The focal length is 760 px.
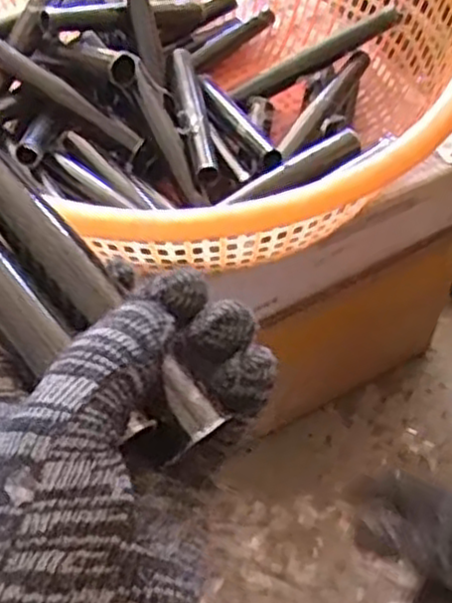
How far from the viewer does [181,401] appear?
0.237 meters

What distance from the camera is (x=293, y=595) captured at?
0.665 metres

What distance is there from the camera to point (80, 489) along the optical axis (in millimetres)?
187

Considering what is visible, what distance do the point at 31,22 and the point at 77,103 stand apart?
7.8 cm

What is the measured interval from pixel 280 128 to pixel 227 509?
362 millimetres

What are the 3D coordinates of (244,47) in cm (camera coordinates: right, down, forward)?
(1.7, -23.5, 70.5)

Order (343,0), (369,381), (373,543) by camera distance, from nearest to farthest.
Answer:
(373,543) < (343,0) < (369,381)

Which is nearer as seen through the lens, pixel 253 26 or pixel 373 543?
pixel 373 543

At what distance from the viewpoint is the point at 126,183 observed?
0.552 metres

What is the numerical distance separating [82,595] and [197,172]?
408mm

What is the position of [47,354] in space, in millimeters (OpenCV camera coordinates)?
(-56, 17, 235)

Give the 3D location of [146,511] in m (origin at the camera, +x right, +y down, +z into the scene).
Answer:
(-0.024, 0.064, 0.227)

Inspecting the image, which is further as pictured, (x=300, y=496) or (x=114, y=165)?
(x=300, y=496)

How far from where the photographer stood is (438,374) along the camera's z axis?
0.840m

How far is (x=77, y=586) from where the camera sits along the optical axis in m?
0.181

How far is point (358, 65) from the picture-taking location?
612 millimetres

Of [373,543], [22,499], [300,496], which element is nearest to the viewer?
[22,499]

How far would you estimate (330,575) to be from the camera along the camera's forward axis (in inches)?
26.69

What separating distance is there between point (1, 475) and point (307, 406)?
648 millimetres

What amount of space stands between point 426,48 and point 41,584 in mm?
514

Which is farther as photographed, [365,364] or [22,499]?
[365,364]

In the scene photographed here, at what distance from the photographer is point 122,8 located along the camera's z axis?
60.7 centimetres

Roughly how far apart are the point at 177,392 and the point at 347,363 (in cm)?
59.7
